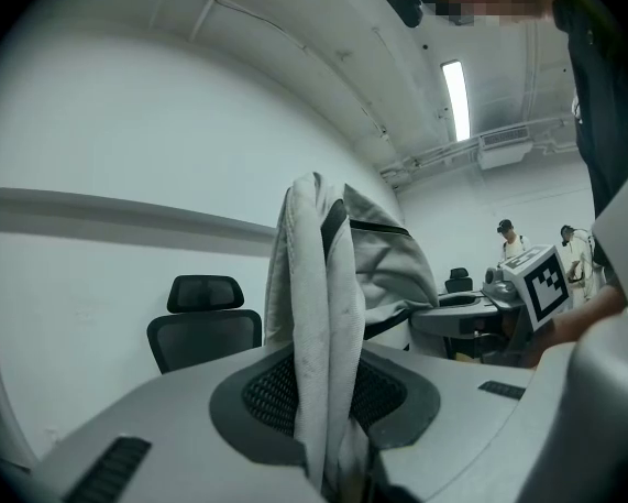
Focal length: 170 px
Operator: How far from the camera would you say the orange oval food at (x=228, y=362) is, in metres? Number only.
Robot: No orange oval food visible.
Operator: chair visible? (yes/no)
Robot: Yes.
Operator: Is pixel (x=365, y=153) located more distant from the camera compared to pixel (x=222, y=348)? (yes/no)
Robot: Yes.
